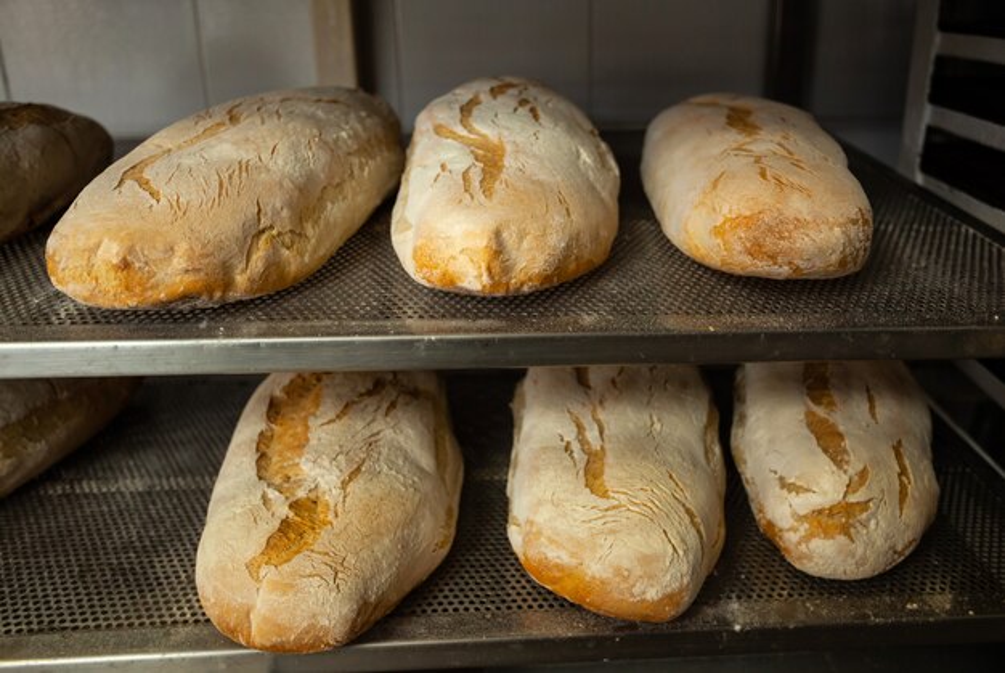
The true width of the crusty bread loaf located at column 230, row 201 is eleven centimetres.
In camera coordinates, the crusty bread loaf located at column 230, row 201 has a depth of seventy-eight centimetres.
